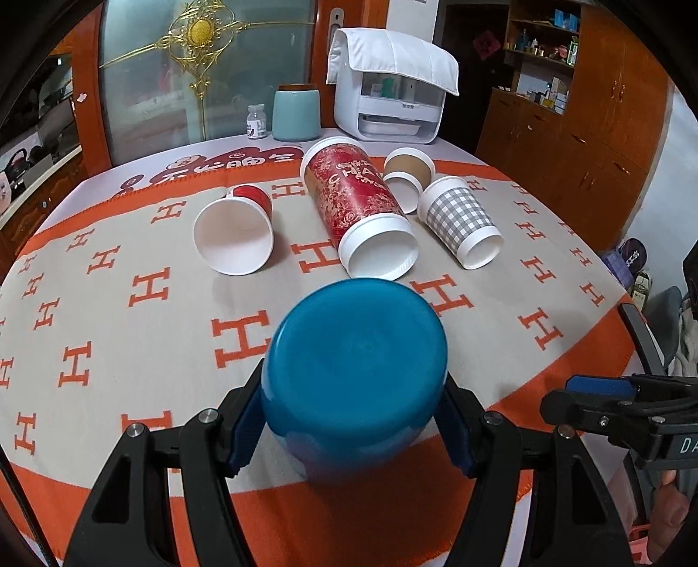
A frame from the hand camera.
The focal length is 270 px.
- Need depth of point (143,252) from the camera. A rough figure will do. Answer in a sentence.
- Point (143,252) sits about 226 millimeters away.
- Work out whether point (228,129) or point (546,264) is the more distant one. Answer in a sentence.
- The more distant is point (228,129).
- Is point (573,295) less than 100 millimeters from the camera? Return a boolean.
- false
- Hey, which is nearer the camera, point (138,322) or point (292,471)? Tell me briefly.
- Going with point (292,471).
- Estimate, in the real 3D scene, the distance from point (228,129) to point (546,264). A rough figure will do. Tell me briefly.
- Roughly 758 millimeters.
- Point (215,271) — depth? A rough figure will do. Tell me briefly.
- Roughly 216 millimeters.
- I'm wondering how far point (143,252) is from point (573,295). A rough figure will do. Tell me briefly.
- Just about 503 millimeters.
